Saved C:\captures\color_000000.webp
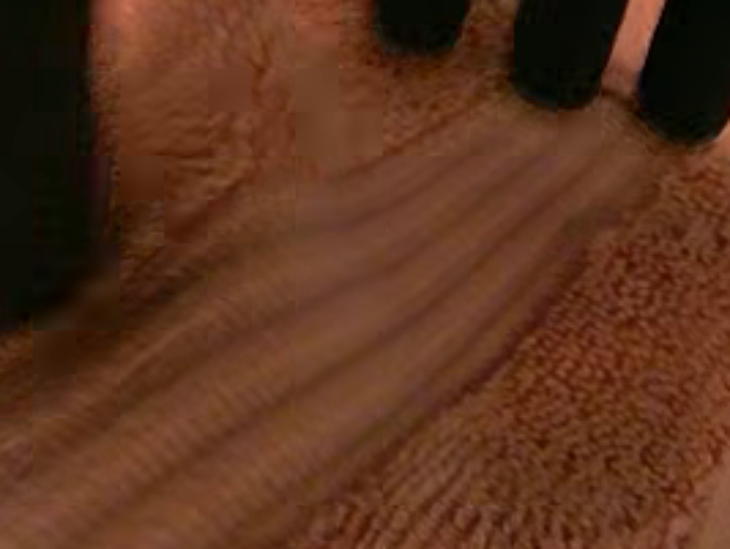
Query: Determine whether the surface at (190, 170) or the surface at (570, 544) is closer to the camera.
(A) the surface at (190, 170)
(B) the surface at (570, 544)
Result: (B) the surface at (570, 544)
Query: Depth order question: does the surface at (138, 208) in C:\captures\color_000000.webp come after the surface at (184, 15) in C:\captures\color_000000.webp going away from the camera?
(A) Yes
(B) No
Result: (B) No
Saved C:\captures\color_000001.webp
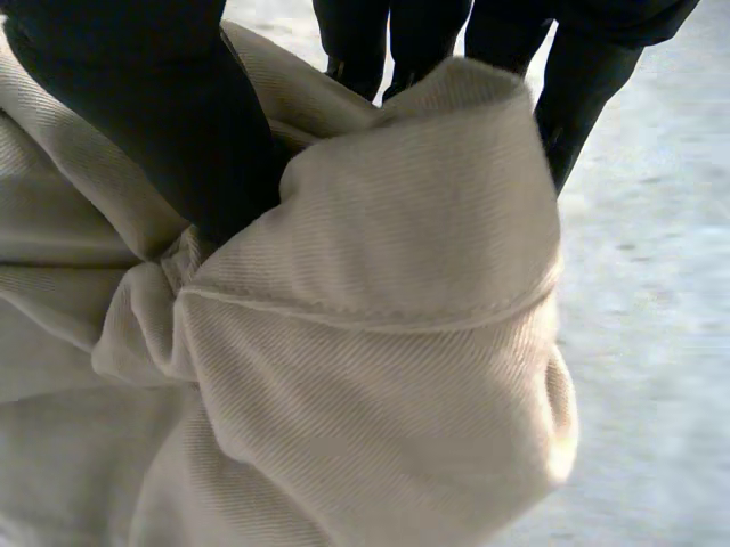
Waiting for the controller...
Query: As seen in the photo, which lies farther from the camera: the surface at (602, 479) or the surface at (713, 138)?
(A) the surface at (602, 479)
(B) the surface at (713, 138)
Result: (B) the surface at (713, 138)
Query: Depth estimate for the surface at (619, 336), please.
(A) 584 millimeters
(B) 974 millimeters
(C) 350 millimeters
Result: (A) 584 millimeters
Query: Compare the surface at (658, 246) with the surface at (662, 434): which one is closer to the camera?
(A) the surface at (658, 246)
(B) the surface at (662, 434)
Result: (B) the surface at (662, 434)
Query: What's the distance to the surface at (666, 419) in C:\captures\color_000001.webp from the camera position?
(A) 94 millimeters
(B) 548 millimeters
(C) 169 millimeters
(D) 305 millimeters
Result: (B) 548 millimeters
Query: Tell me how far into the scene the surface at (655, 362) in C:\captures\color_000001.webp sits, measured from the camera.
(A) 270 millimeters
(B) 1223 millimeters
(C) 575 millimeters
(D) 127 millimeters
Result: (C) 575 millimeters
